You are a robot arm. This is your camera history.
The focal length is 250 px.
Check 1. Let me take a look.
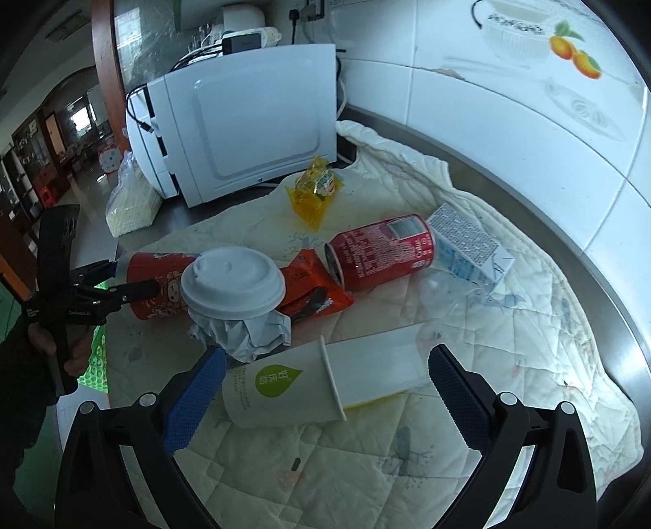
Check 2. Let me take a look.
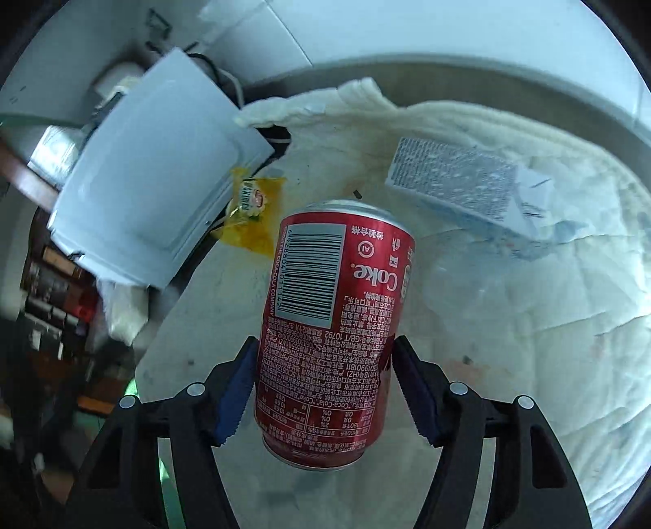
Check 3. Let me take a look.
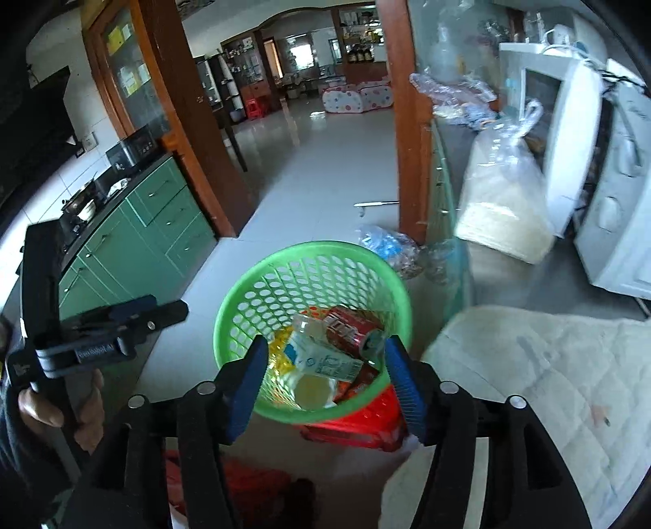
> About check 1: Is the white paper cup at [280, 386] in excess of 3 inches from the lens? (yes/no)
yes
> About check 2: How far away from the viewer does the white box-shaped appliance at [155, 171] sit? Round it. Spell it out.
ten inches
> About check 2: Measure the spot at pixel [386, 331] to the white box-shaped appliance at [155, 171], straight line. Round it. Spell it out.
fourteen inches
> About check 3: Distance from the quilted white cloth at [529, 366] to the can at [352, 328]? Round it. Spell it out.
eleven inches
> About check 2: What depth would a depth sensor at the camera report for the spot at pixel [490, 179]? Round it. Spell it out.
four inches
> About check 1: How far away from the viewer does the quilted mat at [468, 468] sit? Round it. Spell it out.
six inches
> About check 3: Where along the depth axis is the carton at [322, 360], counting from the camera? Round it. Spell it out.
thirteen inches
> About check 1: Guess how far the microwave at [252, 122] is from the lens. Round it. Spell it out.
thirteen inches
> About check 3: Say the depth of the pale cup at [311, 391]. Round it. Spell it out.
fourteen inches
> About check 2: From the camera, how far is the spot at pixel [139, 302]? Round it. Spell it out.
fifteen inches
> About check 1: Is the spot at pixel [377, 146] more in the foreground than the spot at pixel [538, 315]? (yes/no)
no
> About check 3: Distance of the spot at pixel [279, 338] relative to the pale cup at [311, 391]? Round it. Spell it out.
five inches
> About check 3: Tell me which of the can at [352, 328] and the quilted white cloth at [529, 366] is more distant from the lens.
the can
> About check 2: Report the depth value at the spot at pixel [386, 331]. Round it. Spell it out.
four inches
